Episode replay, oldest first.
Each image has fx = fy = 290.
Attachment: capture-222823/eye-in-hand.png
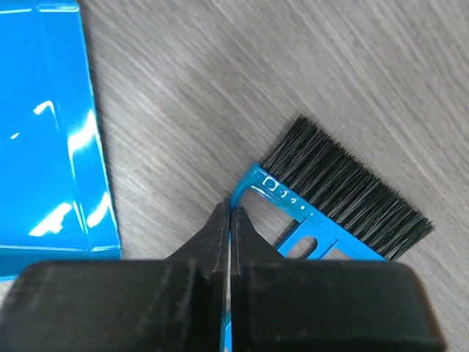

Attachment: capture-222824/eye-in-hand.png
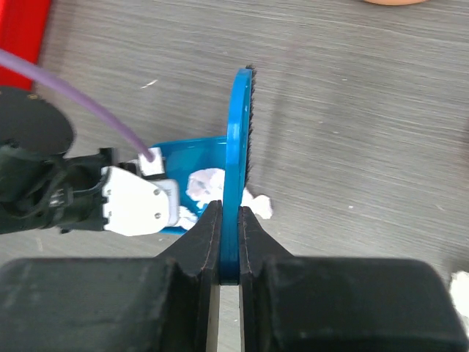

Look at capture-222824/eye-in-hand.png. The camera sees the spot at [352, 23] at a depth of 33.8 cm.
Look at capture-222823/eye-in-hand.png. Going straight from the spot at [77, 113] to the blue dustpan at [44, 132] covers 1.8 cm.
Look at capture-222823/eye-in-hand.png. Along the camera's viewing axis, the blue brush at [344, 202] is 15.5 cm out.
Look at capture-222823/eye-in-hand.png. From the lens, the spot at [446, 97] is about 14.3 cm away.
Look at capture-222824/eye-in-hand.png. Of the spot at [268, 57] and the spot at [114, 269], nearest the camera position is the spot at [114, 269].
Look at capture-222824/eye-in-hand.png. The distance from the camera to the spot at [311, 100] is 34.8 cm.
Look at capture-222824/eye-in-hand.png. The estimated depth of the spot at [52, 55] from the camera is 42.7 cm.
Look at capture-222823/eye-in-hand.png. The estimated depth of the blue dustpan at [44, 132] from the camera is 12.7 cm.
